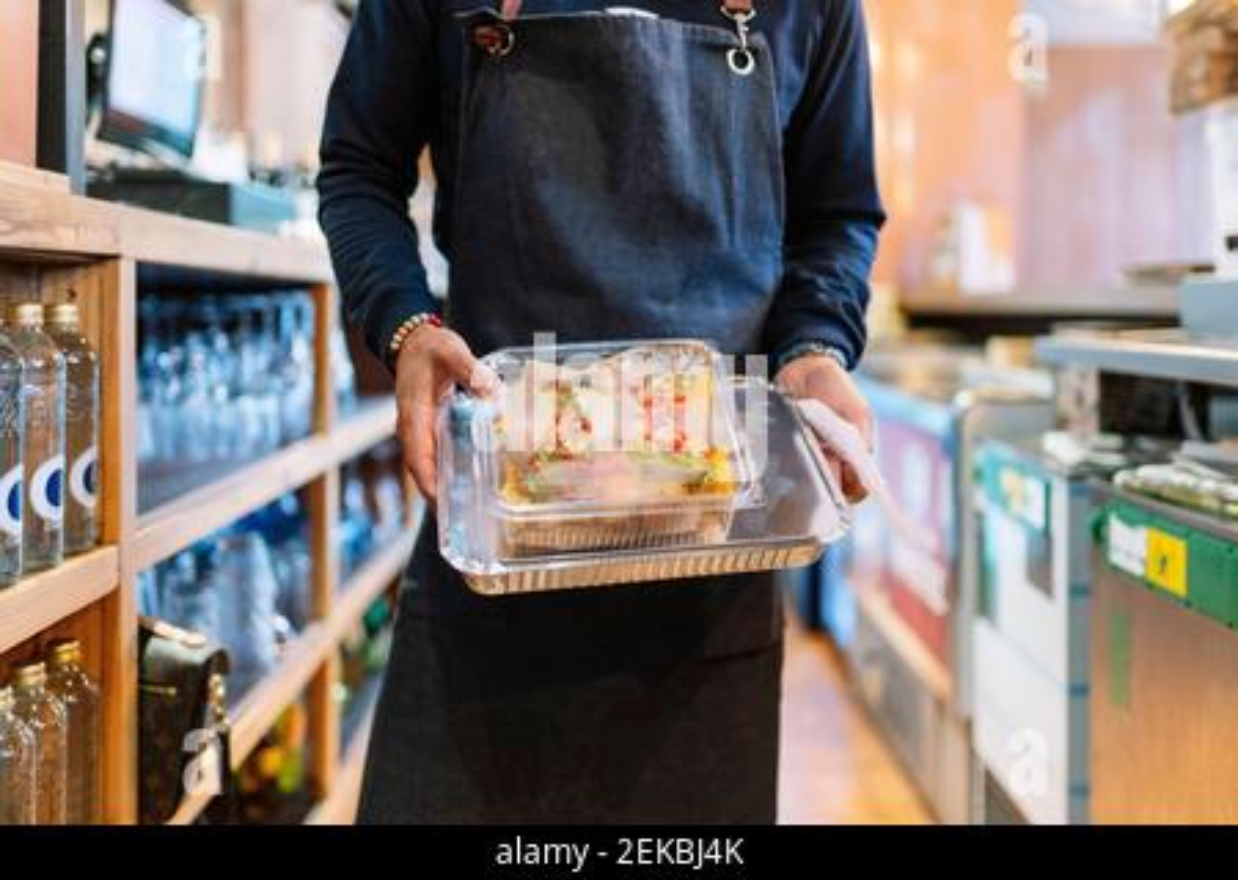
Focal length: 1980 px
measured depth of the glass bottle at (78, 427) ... 2038 millimeters
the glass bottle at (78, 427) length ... 254 millimeters
